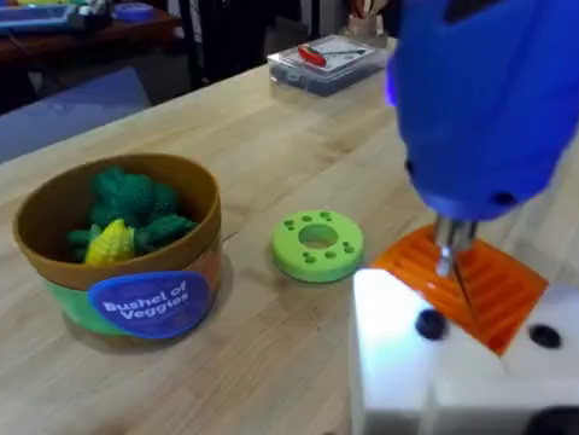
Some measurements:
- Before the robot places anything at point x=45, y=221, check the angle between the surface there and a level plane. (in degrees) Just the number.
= 79
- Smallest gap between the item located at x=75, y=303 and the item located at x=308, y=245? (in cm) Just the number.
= 13.3
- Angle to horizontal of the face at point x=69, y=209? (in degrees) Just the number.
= 77
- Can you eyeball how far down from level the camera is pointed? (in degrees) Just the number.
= 37
